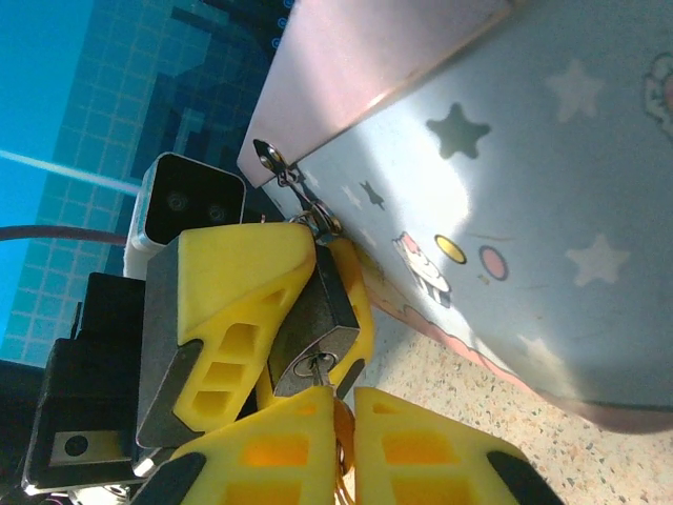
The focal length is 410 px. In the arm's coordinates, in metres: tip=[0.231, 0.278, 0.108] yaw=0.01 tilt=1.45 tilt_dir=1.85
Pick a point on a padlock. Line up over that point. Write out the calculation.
Padlock: pixel (314, 309)
Going straight down, the gripper lands at: (656, 471)
Error right in the image ≈ 0.007 m (measured in the arm's xy plane; from this camera angle, the point appears left of the landing spot)
Error up in the image ≈ 0.020 m
Image right, in the arm's axes = (cos(yaw), sin(yaw)) = (cos(0.01), sin(0.01)) = (1.000, 0.010)
Image up, in the arm's axes = (-sin(yaw), cos(yaw)) = (-0.010, 1.000)
Move = error right × image right + error up × image up = 0.007 × (1.000, 0.010) + 0.020 × (-0.010, 1.000) = (0.007, 0.020) m
Target = tip + move = (0.231, 0.278) + (0.007, 0.020) = (0.238, 0.298) m
Length of the move = √(0.007² + 0.020²) = 0.021 m
Lined up before the move (within 0.02 m)? 0.021 ≥ 0.02, so no
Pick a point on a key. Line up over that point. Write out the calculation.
Key: pixel (319, 372)
Going straight down, the gripper lands at: (656, 471)
Error right in the image ≈ -0.007 m
Error up in the image ≈ 0.012 m
Image right, in the arm's axes = (cos(yaw), sin(yaw)) = (cos(0.01), sin(0.01)) = (1.000, 0.010)
Image up, in the arm's axes = (-sin(yaw), cos(yaw)) = (-0.010, 1.000)
Move = error right × image right + error up × image up = -0.007 × (1.000, 0.010) + 0.012 × (-0.010, 1.000) = (-0.007, 0.012) m
Target = tip + move = (0.231, 0.278) + (-0.007, 0.012) = (0.224, 0.290) m
Length of the move = √((-0.007)² + 0.012²) = 0.014 m
Lined up before the move (within 0.02 m)? 0.014 < 0.02, so yes
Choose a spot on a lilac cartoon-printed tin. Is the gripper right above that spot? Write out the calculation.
Lilac cartoon-printed tin: pixel (505, 189)
Going straight down, the gripper lands at: (656, 471)
Error right in the image ≈ 0.063 m (measured in the arm's xy plane; from this camera angle, the point appears left of the landing spot)
Error up in the image ≈ -0.001 m
Image right, in the arm's axes = (cos(yaw), sin(yaw)) = (cos(0.01), sin(0.01)) = (1.000, 0.010)
Image up, in the arm's axes = (-sin(yaw), cos(yaw)) = (-0.010, 1.000)
Move = error right × image right + error up × image up = 0.063 × (1.000, 0.010) + (-0.001) × (-0.010, 1.000) = (0.063, 0.000) m
Target = tip + move = (0.231, 0.278) + (0.063, 0.000) = (0.294, 0.278) m
Length of the move = √(0.063² + 0.000²) = 0.063 m
Lined up (within 0.02 m)? 0.063 ≥ 0.02, so no
